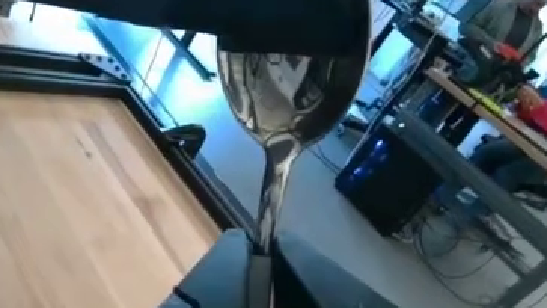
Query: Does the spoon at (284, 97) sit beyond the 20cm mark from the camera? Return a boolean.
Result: false
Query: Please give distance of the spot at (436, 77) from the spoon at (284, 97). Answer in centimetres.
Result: About 337.2cm apart.
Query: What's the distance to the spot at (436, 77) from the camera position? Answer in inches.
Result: About 129.8in from the camera.
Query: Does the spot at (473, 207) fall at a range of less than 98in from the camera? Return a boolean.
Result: false
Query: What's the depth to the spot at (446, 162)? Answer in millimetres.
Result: About 3103mm from the camera.
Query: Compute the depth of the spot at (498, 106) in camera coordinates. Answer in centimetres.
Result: Maybe 319.0cm.
